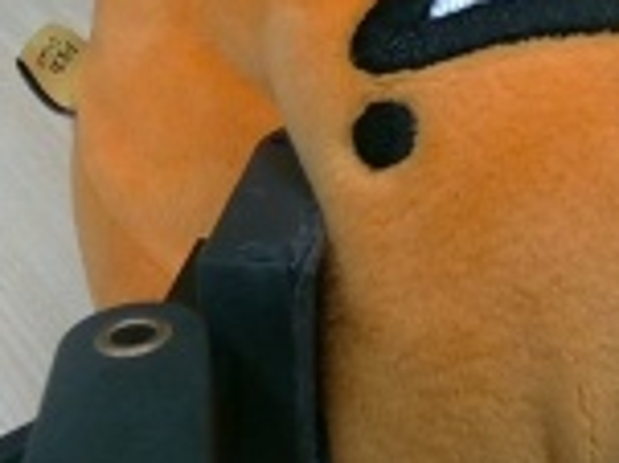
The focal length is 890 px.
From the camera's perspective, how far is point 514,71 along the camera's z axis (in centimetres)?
6.9

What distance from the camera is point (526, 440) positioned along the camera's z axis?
7.2 cm

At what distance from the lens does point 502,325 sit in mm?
71

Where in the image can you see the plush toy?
(489,6)

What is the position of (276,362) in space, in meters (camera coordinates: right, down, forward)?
(-0.002, 0.010, 0.073)

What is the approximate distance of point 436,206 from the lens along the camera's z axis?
0.234ft

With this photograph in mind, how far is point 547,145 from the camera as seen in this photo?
0.226ft

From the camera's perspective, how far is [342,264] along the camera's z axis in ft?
0.25

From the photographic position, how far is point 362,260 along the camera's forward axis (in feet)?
0.24

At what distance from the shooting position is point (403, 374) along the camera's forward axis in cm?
7.4

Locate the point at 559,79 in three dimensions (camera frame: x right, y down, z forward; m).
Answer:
(0.020, -0.012, 0.068)
